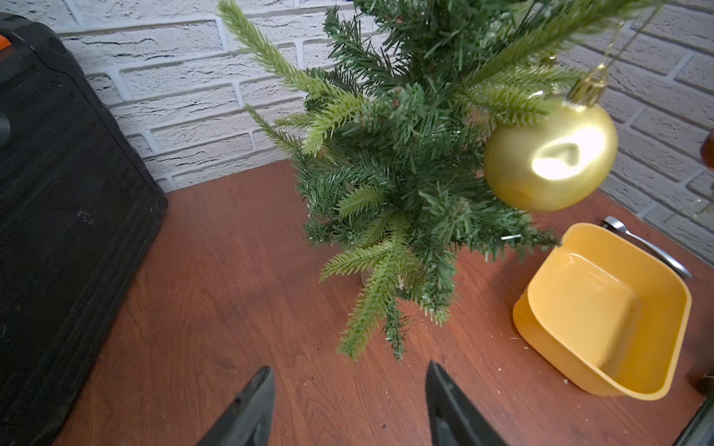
### I want to know how far point (519, 29) is from the camera.
I'd say 14.5 cm.

### From where the camera is, is point (586, 26) the more distant one compared to point (111, 132)? Reply YES or NO.
NO

### In this image, is point (491, 388) over 20 cm away from the camera? Reply YES or NO.
YES

### Say the depth of point (590, 221).
It's roughly 50.2 cm from the lens.

### Guess how far point (246, 70) is from the lens.
Approximately 45.3 cm.

### Any idea how far point (111, 132) is from point (491, 388)?
roughly 59.7 cm

### Need depth of point (140, 108) from the camera.
Estimated at 41.6 cm.

